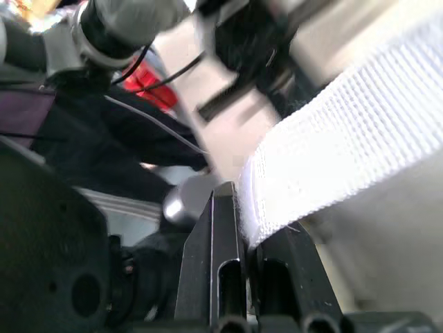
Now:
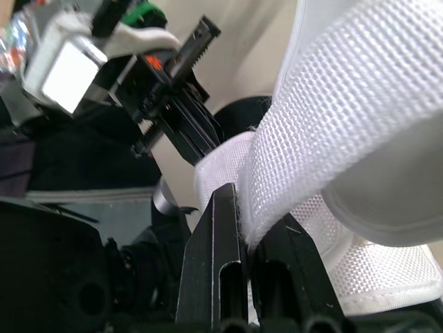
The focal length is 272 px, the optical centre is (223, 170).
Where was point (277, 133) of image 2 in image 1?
moved
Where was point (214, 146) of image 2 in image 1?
hidden
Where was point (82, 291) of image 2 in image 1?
[77, 281]
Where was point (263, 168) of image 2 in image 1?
moved
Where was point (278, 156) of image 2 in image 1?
moved
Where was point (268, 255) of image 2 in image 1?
on the gripper
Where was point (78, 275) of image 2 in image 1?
[76, 259]
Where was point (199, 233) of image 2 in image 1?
on the gripper
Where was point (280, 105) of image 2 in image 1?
moved
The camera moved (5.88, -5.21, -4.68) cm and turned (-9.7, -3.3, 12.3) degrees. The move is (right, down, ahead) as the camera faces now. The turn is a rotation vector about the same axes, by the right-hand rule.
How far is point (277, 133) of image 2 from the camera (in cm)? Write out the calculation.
Same point in image 1: it moved, so can't triangulate
Depth by eye ≈ 6.1 cm
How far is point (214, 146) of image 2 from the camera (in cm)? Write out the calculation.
Same point in image 1: hidden, so can't triangulate
Depth by eye ≈ 18.3 cm
